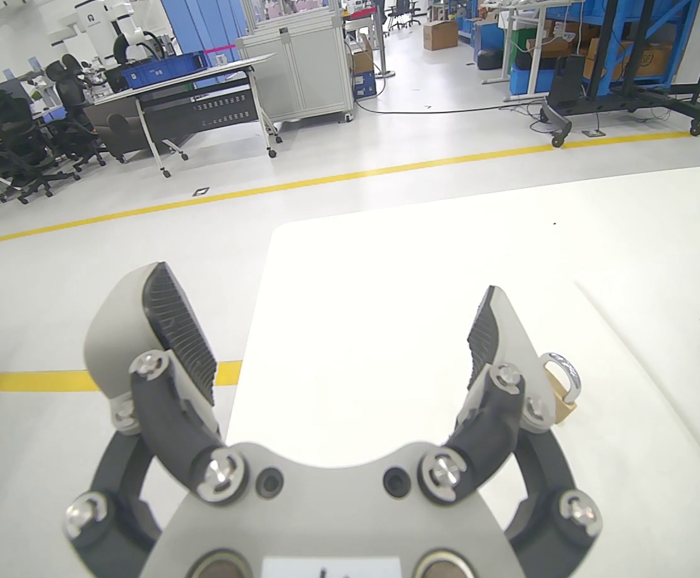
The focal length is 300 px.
depth at the spot at pixel <605, 59>: 1.97 m
depth reading for the spot at pixel <642, 261>: 0.34 m
the spot at pixel <225, 212> depth from viewpoint: 2.00 m
nearer item, the spot at pixel <642, 43> vs the spot at pixel <86, 394>: The spot at pixel <86, 394>
range to the spot at pixel <521, 378>: 0.08 m
lens-to-spot at pixel <469, 59> distance: 3.82 m
